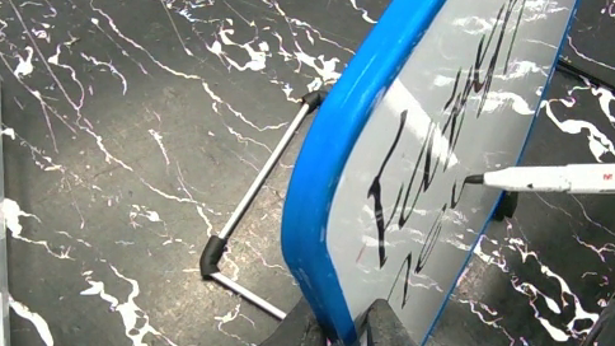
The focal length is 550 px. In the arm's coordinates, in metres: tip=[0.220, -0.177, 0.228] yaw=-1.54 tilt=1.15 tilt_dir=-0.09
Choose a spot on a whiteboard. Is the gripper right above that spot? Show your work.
Whiteboard: at (425, 118)
Where the gripper would land: (344, 305)
Offset right in the image ~ 0.003 m
Offset up in the image ~ 0.030 m
Image right, in the arm's axes = (cos(yaw), sin(yaw)) = (cos(-1.54), sin(-1.54)) = (0.031, -1.000)
Image up, in the arm's axes = (-sin(yaw), cos(yaw)) = (1.000, 0.031)
Move = offset right * image right + offset up * image up = 0.003 * (0.031, -1.000) + 0.030 * (1.000, 0.031) = (0.030, -0.002) m
Goal = tip + move = (0.220, -0.177) + (0.030, -0.002) = (0.250, -0.179) m
Length of the move = sqrt(0.030**2 + (-0.002)**2) = 0.030 m
Lined up (within 0.02 m)? 0.030 >= 0.02, so no
